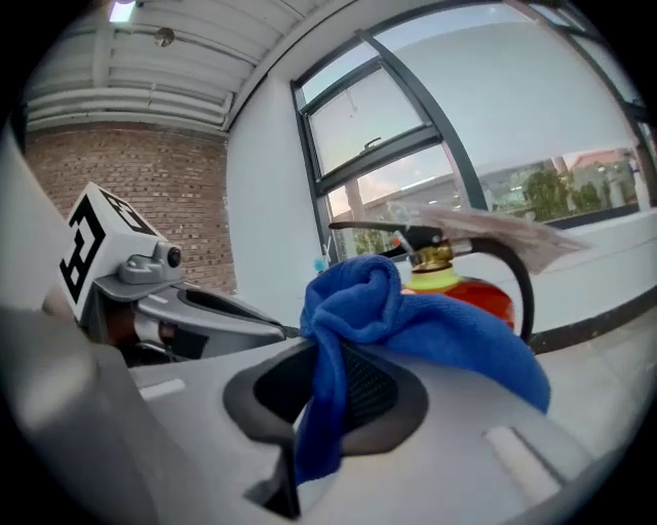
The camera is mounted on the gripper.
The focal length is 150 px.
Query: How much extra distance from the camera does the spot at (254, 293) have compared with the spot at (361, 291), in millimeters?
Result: 1270mm
